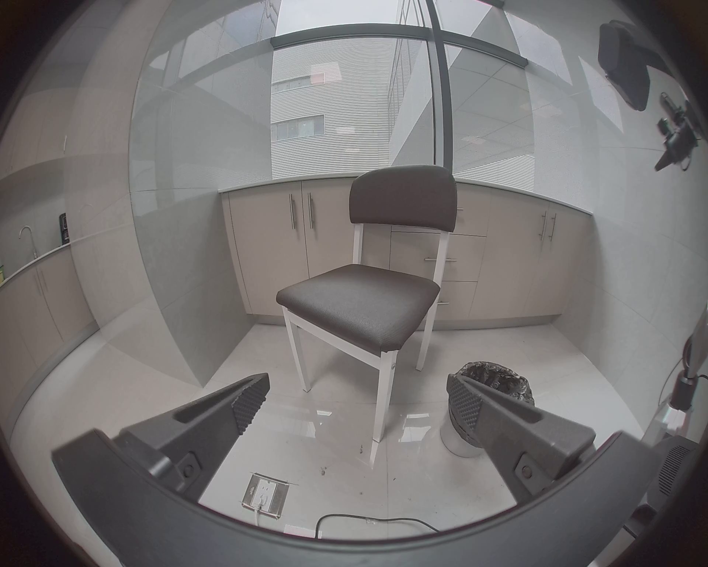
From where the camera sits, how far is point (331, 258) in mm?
856

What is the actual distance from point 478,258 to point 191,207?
1.257m

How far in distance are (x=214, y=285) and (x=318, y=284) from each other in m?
0.577

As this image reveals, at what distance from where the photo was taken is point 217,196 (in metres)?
0.727

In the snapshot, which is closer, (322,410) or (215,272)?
(322,410)

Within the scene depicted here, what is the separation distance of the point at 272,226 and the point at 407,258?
2.046ft

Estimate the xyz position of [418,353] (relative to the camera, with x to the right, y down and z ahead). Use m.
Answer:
(0.320, 0.344, 0.886)

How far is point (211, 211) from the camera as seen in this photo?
702 millimetres

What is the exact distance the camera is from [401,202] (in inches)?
22.99

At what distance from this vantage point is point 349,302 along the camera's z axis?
0.449 m

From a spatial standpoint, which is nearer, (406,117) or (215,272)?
(215,272)

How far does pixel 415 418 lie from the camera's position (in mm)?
578

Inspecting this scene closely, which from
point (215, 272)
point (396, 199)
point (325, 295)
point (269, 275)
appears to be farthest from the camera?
point (269, 275)

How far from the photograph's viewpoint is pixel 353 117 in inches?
39.76

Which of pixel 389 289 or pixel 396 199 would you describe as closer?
pixel 389 289

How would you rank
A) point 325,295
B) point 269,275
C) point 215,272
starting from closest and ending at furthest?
1. point 325,295
2. point 215,272
3. point 269,275

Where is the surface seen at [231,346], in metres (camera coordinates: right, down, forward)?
(-0.639, 0.331, 0.869)

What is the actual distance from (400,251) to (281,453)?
2.889 feet

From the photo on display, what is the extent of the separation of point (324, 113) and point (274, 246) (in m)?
0.996

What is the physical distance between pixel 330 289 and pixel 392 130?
46.08 inches

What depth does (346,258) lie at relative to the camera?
85.2cm

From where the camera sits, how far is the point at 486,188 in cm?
66.8

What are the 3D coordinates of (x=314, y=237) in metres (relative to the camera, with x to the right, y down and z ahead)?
(-0.171, -0.202, 0.821)
